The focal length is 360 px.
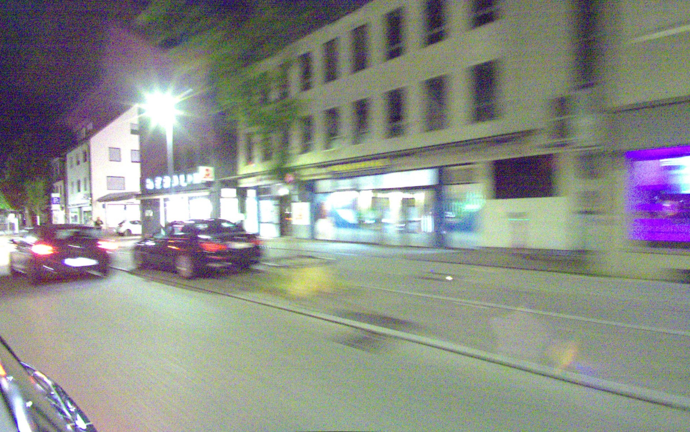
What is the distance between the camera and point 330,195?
16.7m

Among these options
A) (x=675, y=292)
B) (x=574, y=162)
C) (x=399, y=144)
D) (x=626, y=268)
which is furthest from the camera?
(x=399, y=144)

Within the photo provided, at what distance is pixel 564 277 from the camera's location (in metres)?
7.37

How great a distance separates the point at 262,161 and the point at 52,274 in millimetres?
13717

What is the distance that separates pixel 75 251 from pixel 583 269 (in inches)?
445

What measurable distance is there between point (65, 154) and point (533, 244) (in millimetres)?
56069

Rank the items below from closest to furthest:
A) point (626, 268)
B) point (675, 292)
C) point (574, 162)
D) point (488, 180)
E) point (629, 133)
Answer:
1. point (675, 292)
2. point (629, 133)
3. point (626, 268)
4. point (574, 162)
5. point (488, 180)

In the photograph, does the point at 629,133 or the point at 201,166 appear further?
the point at 201,166

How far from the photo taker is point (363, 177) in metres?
13.5

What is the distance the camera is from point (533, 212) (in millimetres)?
10608

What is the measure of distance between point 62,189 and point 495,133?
5466 cm

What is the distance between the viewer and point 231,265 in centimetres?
833

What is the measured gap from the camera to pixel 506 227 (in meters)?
11.2

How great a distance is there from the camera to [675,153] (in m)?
6.59

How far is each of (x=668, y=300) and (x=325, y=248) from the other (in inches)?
437

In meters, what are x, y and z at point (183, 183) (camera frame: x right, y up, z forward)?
(-10.23, 1.97, 23.48)

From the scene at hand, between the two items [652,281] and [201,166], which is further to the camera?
[201,166]

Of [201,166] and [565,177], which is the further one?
[201,166]

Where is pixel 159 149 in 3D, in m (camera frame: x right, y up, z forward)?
(-12.65, 4.41, 25.17)

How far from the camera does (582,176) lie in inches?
391

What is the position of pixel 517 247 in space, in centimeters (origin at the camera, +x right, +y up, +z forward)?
(543, -98, 1095)

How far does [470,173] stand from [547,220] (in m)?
2.86

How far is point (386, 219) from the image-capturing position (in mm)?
15599
